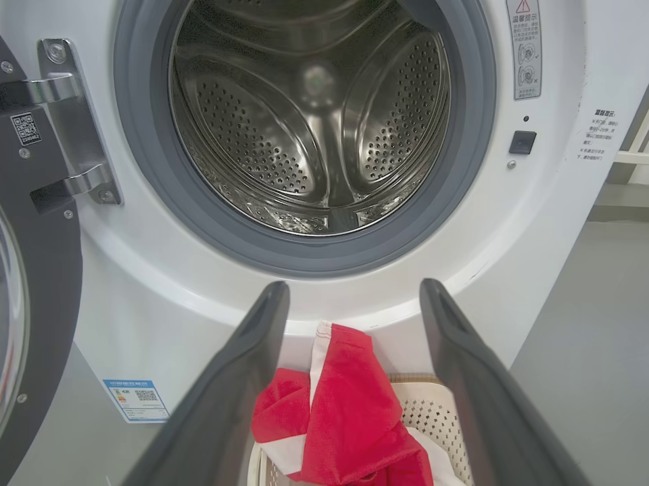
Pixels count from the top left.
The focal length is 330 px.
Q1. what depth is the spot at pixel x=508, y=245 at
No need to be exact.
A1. The camera sees the spot at pixel x=508, y=245 at a depth of 35 cm.

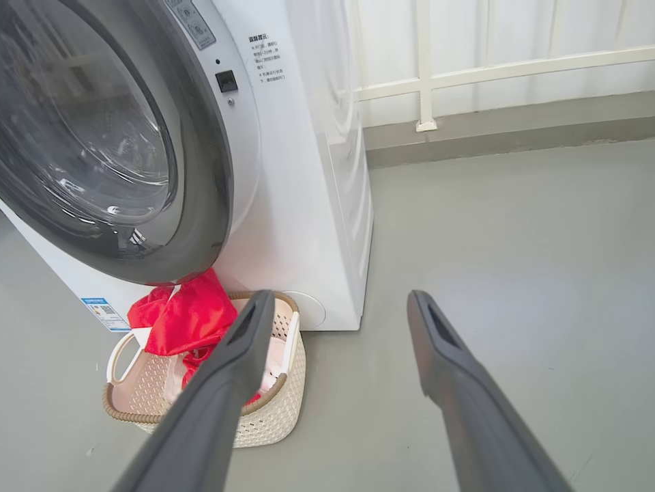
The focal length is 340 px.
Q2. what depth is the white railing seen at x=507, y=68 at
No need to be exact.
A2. The camera sees the white railing seen at x=507, y=68 at a depth of 121 cm.

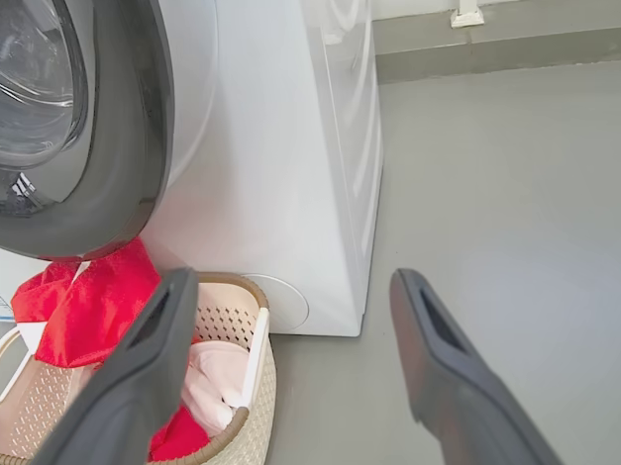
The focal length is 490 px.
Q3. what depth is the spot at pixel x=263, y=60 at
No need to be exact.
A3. The camera sees the spot at pixel x=263, y=60 at a depth of 40 cm.

